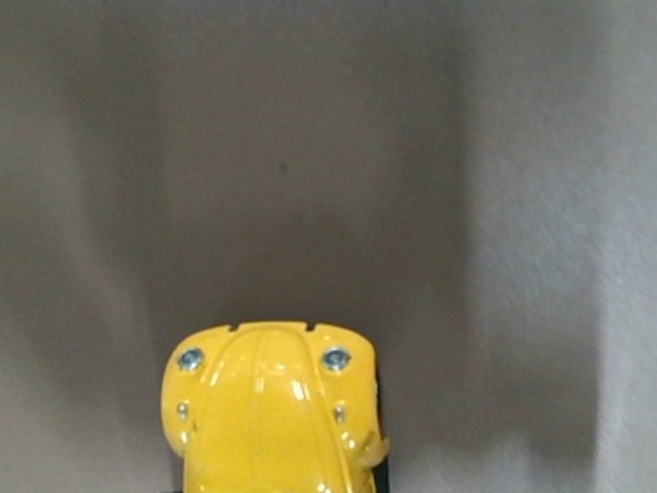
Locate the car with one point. (267, 434)
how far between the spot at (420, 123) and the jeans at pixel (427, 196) not in frame
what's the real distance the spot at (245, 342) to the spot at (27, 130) 0.069 metres
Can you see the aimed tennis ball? no
